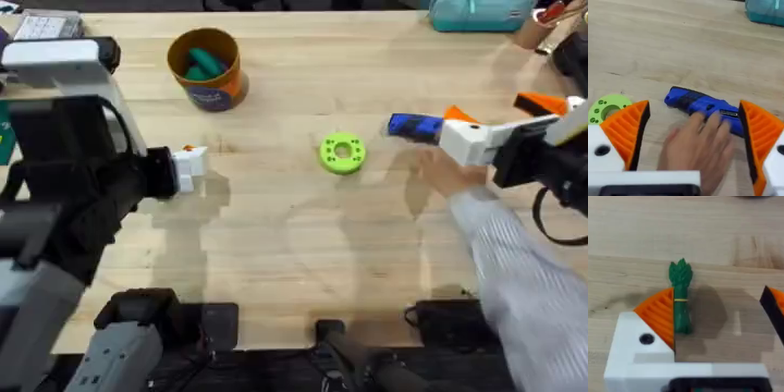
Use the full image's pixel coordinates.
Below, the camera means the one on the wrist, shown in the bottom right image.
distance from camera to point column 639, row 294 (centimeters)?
I'd estimate 18.5 cm.
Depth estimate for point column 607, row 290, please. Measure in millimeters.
Point column 607, row 290 sits about 184 mm away.
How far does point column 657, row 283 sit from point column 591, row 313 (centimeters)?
Straight line: 7.0 cm.
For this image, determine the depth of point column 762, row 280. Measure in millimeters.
Point column 762, row 280 sits about 189 mm away.
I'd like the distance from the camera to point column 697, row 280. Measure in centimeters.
About 18.9 cm.
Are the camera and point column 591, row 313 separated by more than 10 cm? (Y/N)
Y
